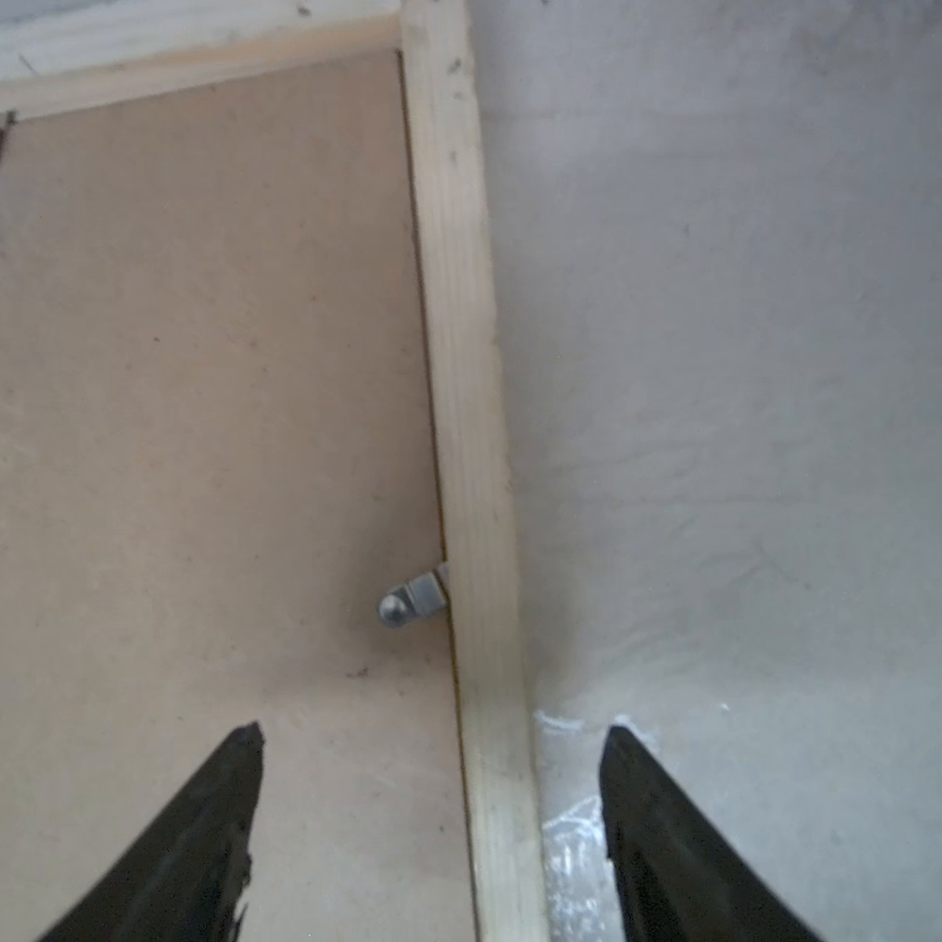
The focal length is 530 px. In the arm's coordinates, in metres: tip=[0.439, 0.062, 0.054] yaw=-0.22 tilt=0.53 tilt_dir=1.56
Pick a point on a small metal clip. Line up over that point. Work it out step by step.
Small metal clip: pixel (419, 596)
Where the gripper would land: (441, 692)
Gap right in the picture ≈ -0.005 m
Gap up in the picture ≈ 0.021 m
Picture right, in the arm's axes = (cos(yaw), sin(yaw)) = (cos(-0.22), sin(-0.22)) = (0.976, -0.218)
Picture up, in the arm's axes = (-sin(yaw), cos(yaw)) = (0.218, 0.976)
Move = gap right × picture right + gap up × picture up = -0.005 × (0.976, -0.218) + 0.021 × (0.218, 0.976) = (0.000, 0.022) m
Target = tip + move = (0.439, 0.062) + (0.000, 0.022) = (0.439, 0.084) m
Distance to move = √(0.000² + 0.022²) = 0.022 m
Lined up to begin with (within 0.02 m)? 0.022 ≥ 0.02, so no
